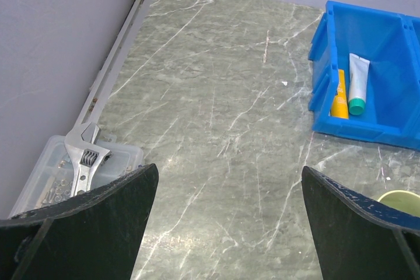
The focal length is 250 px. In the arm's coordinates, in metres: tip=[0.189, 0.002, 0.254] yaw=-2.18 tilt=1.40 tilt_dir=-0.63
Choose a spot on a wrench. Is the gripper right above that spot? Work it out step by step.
Wrench: pixel (80, 159)
Where the gripper would land: (213, 236)
Gap right in the picture ≈ -0.187 m
Gap up in the picture ≈ 0.083 m
Picture right, in the arm's axes = (cos(yaw), sin(yaw)) = (cos(-2.18), sin(-2.18)) = (-0.572, -0.820)
Picture up, in the arm's axes = (-sin(yaw), cos(yaw)) = (0.820, -0.572)
Move = gap right × picture right + gap up × picture up = -0.187 × (-0.572, -0.820) + 0.083 × (0.820, -0.572) = (0.175, 0.106) m
Target = tip + move = (0.189, 0.002) + (0.175, 0.106) = (0.364, 0.108) m
Length of the move = √(0.175² + 0.106²) = 0.205 m
Lined up (within 0.02 m)? 0.205 ≥ 0.02, so no
